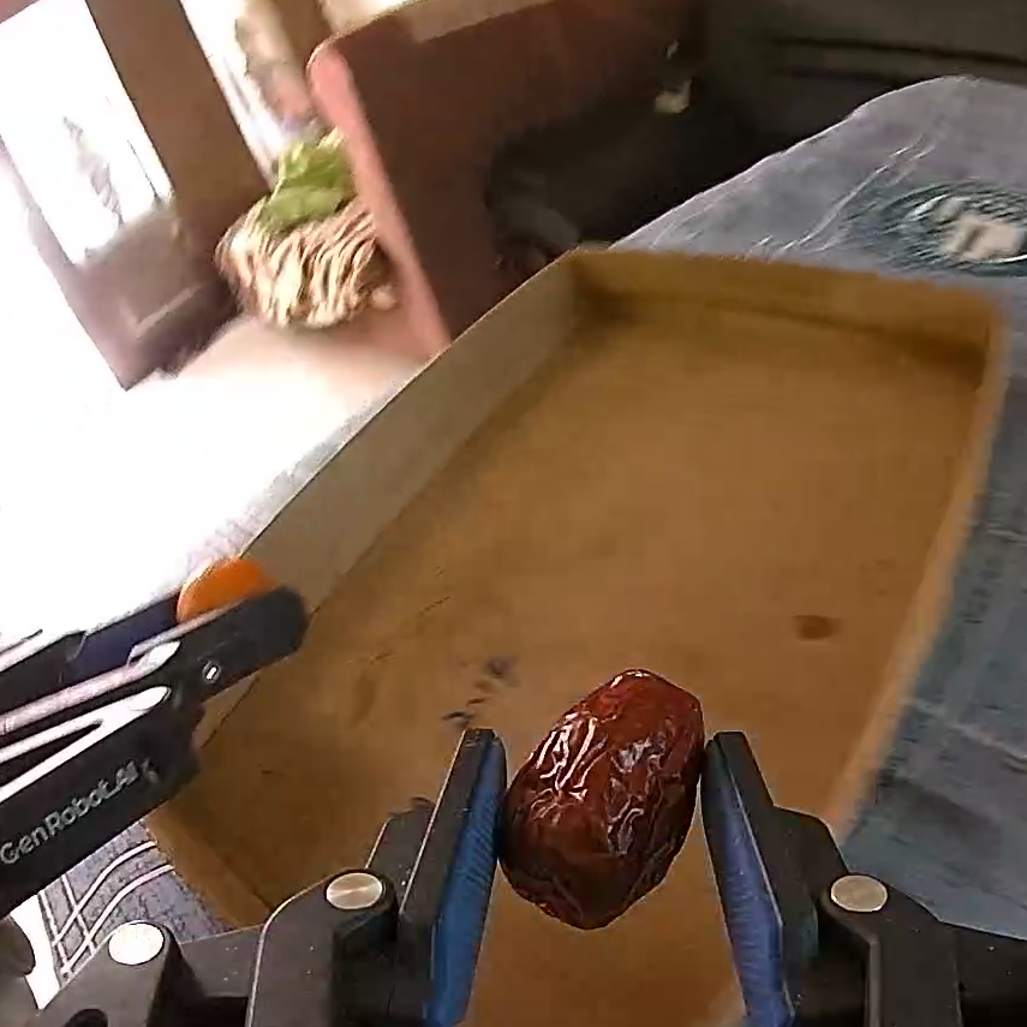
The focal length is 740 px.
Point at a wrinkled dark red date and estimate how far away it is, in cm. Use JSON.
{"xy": [601, 793], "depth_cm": 10.3}
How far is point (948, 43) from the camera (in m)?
0.98
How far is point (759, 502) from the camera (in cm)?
24.4
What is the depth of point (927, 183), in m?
0.39
